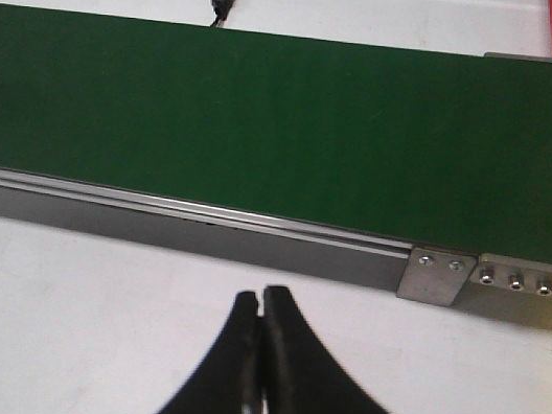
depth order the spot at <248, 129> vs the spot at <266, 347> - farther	the spot at <248, 129>
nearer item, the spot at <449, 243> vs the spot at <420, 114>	the spot at <449, 243>
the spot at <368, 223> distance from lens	0.284 m
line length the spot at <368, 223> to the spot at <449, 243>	0.043 m
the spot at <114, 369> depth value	0.321 m
